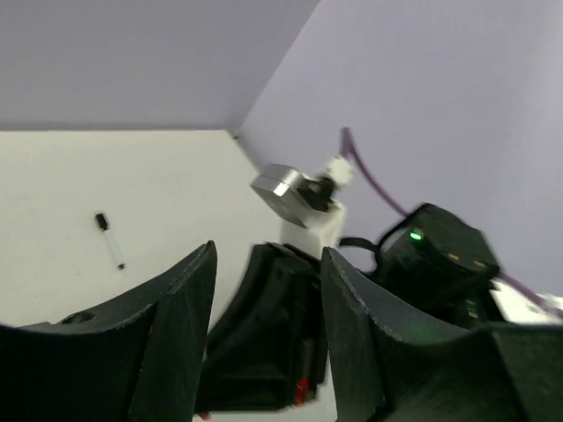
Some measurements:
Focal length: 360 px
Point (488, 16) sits six hundred thirty-two millimetres from the camera.
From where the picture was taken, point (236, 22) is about seven hundred twenty-eight millimetres away.
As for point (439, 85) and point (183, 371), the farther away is point (439, 85).
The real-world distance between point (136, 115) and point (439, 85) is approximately six hundred twenty-six millimetres.
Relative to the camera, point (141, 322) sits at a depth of seventy-three millimetres.
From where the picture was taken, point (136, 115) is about seven hundred seventy millimetres away.
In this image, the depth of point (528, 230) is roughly six hundred fifty-two millimetres.
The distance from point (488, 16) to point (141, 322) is seven hundred seventy-nine millimetres.
